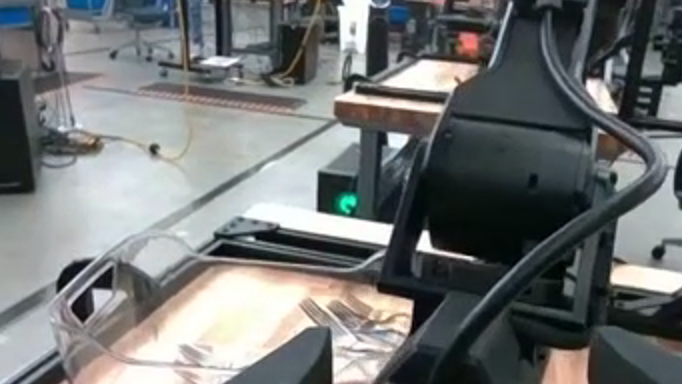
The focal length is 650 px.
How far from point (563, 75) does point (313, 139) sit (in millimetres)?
4277

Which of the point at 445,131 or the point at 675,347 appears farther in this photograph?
the point at 675,347

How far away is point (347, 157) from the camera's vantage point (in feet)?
8.025

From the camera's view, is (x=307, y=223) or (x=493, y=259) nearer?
(x=493, y=259)

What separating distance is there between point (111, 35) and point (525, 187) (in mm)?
6467

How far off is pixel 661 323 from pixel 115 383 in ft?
1.739

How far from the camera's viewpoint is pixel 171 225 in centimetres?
309.8

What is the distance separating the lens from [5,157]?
11.345 ft

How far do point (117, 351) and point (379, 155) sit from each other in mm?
1421

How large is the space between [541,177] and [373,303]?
47.5cm

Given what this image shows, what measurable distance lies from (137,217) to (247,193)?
0.587 metres

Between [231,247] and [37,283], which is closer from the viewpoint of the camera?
[231,247]

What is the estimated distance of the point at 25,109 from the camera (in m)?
3.443

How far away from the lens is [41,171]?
3783 millimetres

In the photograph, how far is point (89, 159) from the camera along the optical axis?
157.52 inches

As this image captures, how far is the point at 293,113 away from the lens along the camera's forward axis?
5.078 m

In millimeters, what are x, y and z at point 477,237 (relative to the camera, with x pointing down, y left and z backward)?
(18, -53, -247)

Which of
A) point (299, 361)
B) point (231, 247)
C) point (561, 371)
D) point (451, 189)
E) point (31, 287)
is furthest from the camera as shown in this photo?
point (31, 287)

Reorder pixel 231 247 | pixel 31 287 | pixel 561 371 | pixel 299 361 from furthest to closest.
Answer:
pixel 31 287, pixel 231 247, pixel 561 371, pixel 299 361

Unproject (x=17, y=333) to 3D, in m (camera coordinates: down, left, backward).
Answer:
(0.469, 1.060, -2.215)

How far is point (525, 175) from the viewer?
9.32 inches

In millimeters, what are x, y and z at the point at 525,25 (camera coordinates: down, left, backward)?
(-78, -87, -303)

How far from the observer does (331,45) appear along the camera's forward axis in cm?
591.3
